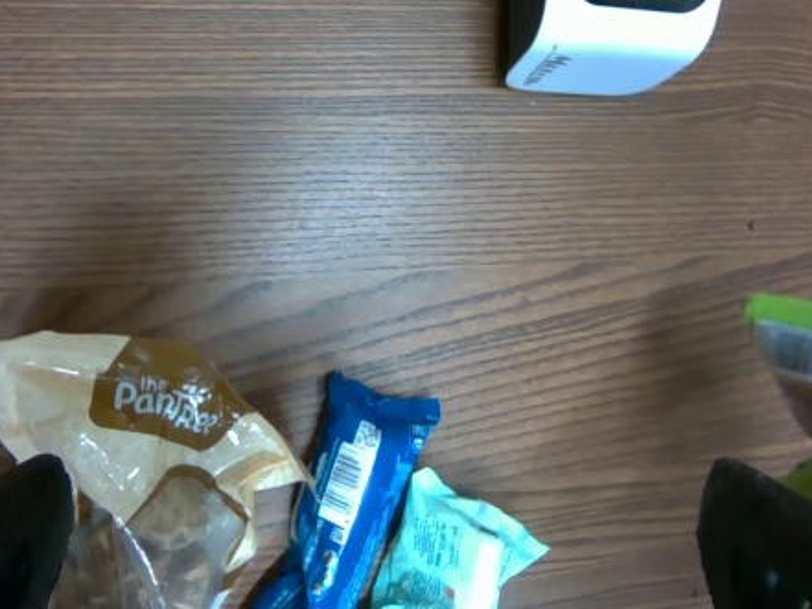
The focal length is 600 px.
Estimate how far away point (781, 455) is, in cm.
37.0
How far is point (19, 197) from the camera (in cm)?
27.7
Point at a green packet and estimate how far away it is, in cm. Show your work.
Location: (463, 547)
Edges: (397, 536), (510, 576)
Apparent size = sqrt((510 - 397)**2 + (576 - 536)**2) = 120 px
Physical size ~ 5.8 cm
Depth = focal length * physical size / apparent size = 600 * 5.8 / 120 = 29.0 cm
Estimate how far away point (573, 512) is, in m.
0.342
